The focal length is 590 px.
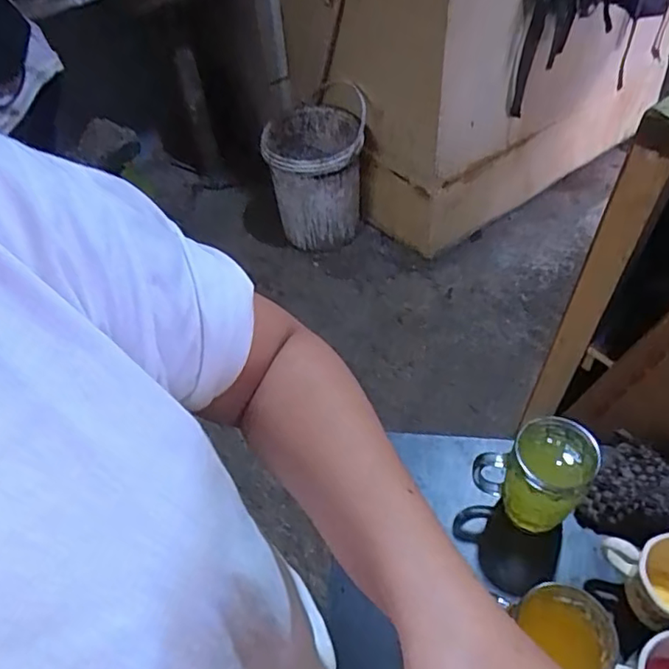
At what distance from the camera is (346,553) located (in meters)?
0.300

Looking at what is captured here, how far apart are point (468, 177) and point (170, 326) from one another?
1.497 metres

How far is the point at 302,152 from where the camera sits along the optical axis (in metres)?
1.809

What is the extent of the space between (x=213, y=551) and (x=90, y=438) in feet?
0.262

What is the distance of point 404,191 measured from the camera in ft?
5.504

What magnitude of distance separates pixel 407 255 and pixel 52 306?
161.7cm

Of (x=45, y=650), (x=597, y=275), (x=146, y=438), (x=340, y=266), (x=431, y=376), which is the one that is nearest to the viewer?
(x=45, y=650)

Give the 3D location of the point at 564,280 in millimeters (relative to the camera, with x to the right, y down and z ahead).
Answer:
(660, -155, 1678)

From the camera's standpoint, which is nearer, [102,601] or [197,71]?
[102,601]

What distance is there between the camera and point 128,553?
0.227 metres

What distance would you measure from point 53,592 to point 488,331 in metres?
1.526

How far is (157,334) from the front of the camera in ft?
0.918

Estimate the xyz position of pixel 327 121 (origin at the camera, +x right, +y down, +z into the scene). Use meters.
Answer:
(-0.020, -0.618, 1.699)

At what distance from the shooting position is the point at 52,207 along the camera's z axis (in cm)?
23.5

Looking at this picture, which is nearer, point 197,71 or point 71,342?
point 71,342

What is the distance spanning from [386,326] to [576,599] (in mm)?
1223

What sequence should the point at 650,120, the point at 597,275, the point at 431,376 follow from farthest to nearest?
the point at 431,376 → the point at 597,275 → the point at 650,120

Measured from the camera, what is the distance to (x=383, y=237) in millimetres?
1835

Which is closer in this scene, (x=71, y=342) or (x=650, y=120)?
(x=71, y=342)

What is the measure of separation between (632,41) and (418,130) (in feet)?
1.923

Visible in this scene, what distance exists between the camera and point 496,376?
4.796ft

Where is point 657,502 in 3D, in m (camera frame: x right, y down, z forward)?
(0.317, 0.165, 0.574)

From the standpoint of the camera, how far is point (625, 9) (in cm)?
130.4
